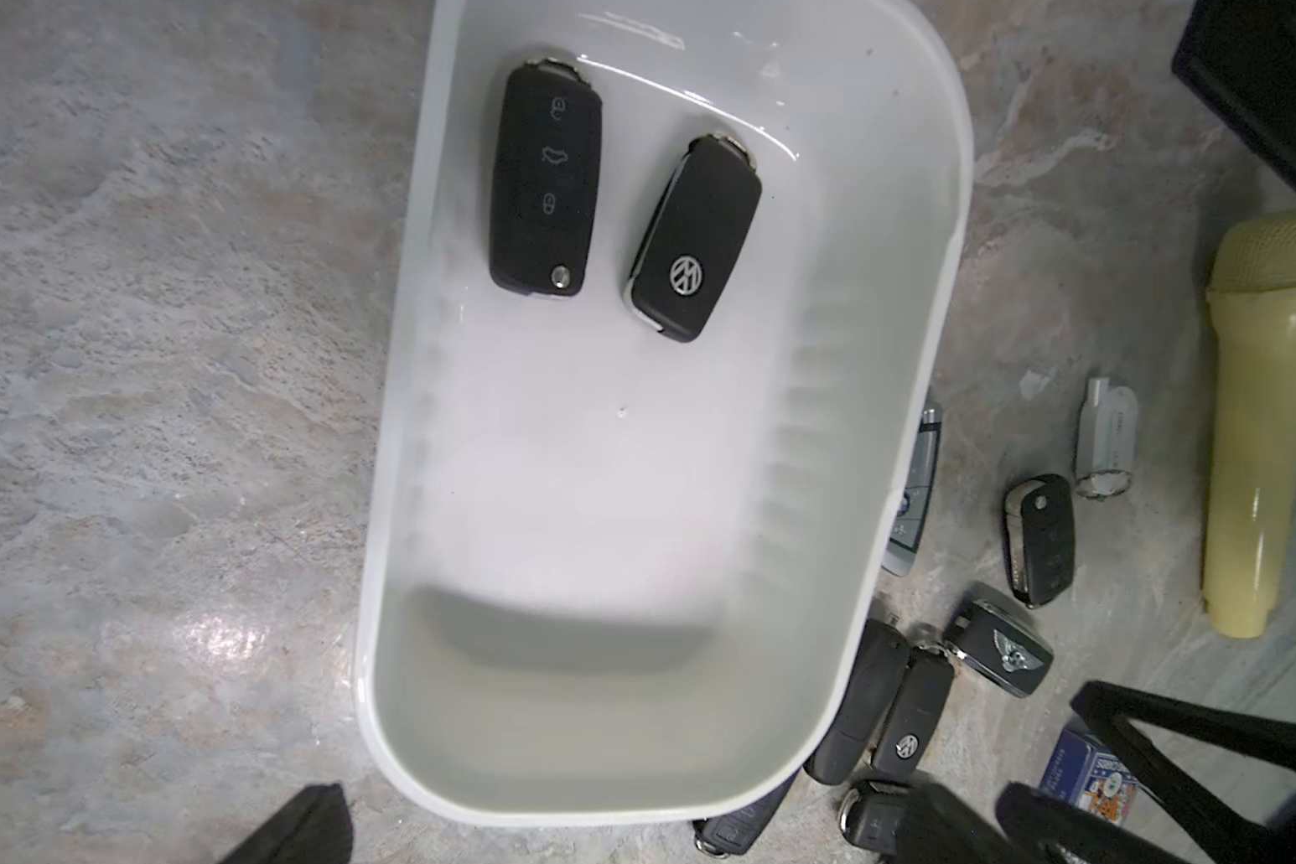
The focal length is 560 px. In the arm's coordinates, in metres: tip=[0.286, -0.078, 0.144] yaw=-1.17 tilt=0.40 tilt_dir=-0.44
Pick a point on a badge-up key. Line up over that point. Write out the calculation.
Badge-up key: at (696, 238)
Spot straight below the gripper: (515, 554)
Offset right in the picture ≈ 0.066 m
Offset up in the picture ≈ 0.110 m
Picture right, in the arm's axes = (cos(yaw), sin(yaw)) = (cos(-1.17), sin(-1.17)) = (0.390, -0.921)
Picture up, in the arm's axes = (-sin(yaw), cos(yaw)) = (0.921, 0.390)
Move = offset right × picture right + offset up × picture up = 0.066 × (0.390, -0.921) + 0.110 × (0.921, 0.390) = (0.127, -0.018) m
New position = tip + move = (0.286, -0.078) + (0.127, -0.018) = (0.413, -0.096) m
Distance to move = √(0.127² + (-0.018)²) = 0.128 m
Already lined up (within 0.02 m)? 0.128 ≥ 0.02, so no
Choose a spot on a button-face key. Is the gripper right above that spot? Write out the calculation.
Button-face key: at (545, 178)
Spot straight below the gripper: (515, 554)
Offset right in the picture ≈ 0.013 m
Offset up in the picture ≈ 0.125 m
Picture right, in the arm's axes = (cos(yaw), sin(yaw)) = (cos(-1.17), sin(-1.17)) = (0.390, -0.921)
Picture up, in the arm's axes = (-sin(yaw), cos(yaw)) = (0.921, 0.390)
Move = offset right × picture right + offset up × picture up = 0.013 × (0.390, -0.921) + 0.125 × (0.921, 0.390) = (0.120, 0.037) m
New position = tip + move = (0.286, -0.078) + (0.120, 0.037) = (0.406, -0.041) m
Distance to move = √(0.120² + 0.037²) = 0.126 m
Lined up (within 0.02 m)? 0.126 ≥ 0.02, so no
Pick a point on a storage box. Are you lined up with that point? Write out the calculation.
Storage box: at (949, 266)
Spot straight below the gripper: (515, 554)
Offset right in the picture ≈ 0.132 m
Offset up in the picture ≈ 0.096 m
Picture right, in the arm's axes = (cos(yaw), sin(yaw)) = (cos(-1.17), sin(-1.17)) = (0.390, -0.921)
Picture up, in the arm's axes = (-sin(yaw), cos(yaw)) = (0.921, 0.390)
Move = offset right × picture right + offset up × picture up = 0.132 × (0.390, -0.921) + 0.096 × (0.921, 0.390) = (0.140, -0.084) m
New position = tip + move = (0.286, -0.078) + (0.140, -0.084) = (0.426, -0.162) m
Distance to move = √(0.140² + (-0.084)²) = 0.163 m
Lined up (within 0.02 m)? 0.163 ≥ 0.02, so no
